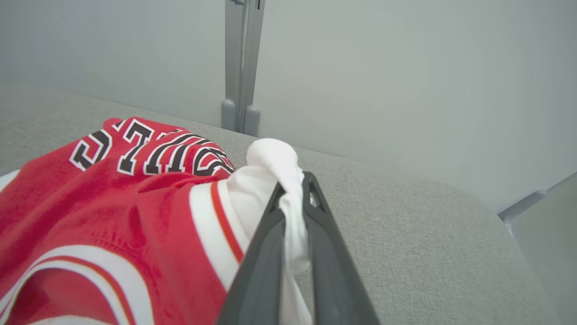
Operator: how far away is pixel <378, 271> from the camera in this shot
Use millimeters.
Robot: 234 mm
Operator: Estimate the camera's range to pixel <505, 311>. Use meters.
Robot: 0.240 m
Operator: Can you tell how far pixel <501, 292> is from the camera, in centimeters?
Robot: 25.6 cm
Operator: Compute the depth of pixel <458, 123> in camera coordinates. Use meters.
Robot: 0.550 m
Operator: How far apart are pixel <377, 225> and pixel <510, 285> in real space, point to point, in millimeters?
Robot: 187 mm
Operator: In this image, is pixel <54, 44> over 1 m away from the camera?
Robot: no
